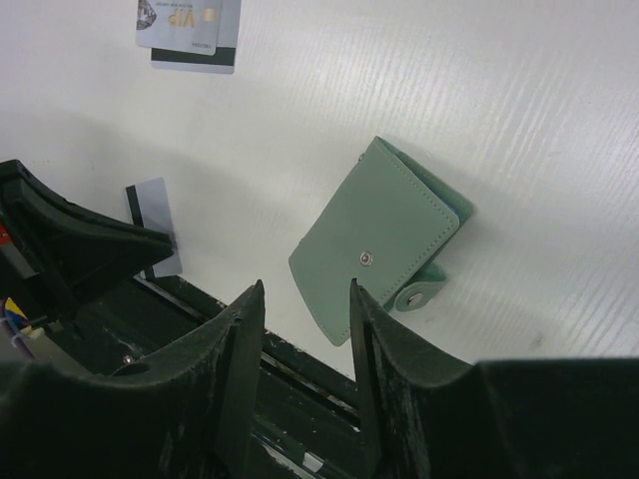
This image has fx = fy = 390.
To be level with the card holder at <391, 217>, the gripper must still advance 65 millimetres.
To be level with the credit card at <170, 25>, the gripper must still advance 242 millimetres.
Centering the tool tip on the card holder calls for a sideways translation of 44 millimetres to the right.
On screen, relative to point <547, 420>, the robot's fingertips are higher.
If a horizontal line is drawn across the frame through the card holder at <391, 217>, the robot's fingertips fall below it.
